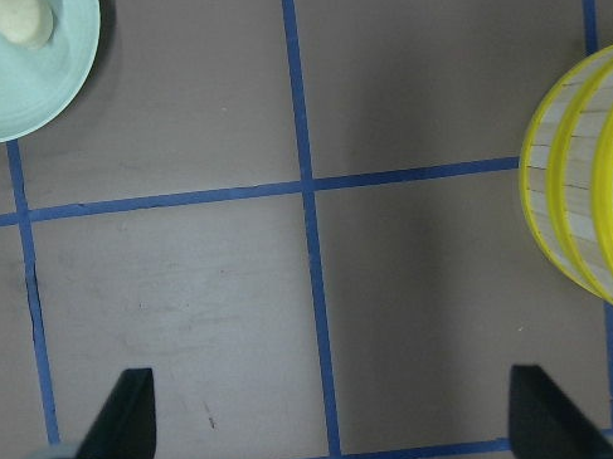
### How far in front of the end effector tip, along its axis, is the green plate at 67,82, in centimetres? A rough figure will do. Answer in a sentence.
The green plate at 67,82 is 33 cm ahead.

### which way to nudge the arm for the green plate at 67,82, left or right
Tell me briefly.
Left!

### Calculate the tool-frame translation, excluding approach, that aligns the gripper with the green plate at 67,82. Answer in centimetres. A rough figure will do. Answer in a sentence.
It's 19 cm left and 9 cm up in the gripper's frame.

